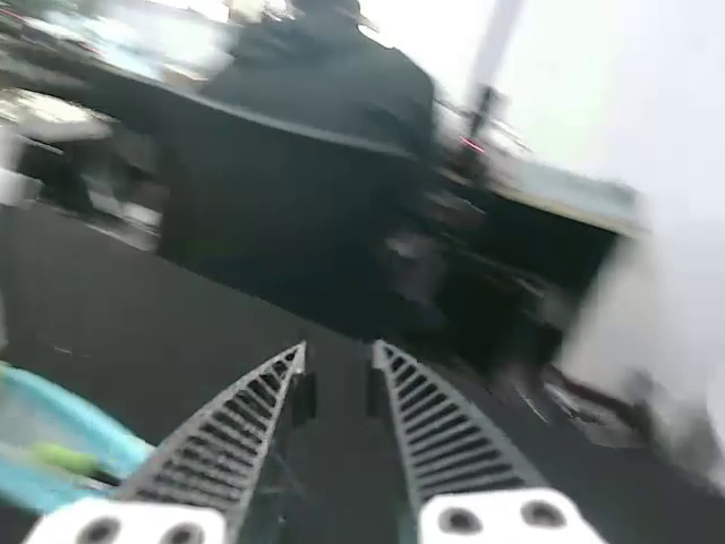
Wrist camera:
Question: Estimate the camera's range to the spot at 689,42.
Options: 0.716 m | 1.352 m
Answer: 1.352 m

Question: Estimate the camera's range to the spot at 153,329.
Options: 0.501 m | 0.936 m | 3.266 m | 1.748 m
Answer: 0.501 m

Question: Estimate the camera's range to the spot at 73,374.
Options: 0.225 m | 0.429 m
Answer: 0.429 m

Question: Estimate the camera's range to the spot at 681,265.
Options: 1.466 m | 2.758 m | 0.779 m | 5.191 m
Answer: 1.466 m

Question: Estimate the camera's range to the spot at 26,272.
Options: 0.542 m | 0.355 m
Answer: 0.542 m

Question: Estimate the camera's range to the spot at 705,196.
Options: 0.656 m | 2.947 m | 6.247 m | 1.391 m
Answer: 1.391 m

